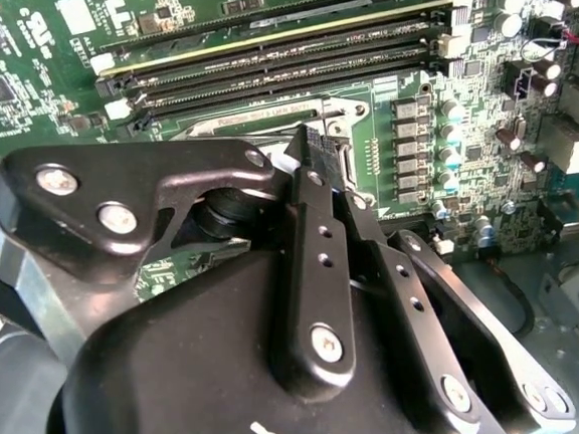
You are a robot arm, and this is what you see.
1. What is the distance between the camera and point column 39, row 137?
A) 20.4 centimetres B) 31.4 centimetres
A)
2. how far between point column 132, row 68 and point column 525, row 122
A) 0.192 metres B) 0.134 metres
A)
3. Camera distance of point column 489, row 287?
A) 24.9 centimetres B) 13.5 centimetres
A)
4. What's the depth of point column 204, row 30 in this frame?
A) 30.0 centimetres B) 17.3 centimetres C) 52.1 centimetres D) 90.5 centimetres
B)
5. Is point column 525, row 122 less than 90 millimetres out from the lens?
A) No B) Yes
A)
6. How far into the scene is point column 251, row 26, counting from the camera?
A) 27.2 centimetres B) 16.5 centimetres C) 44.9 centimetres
B)
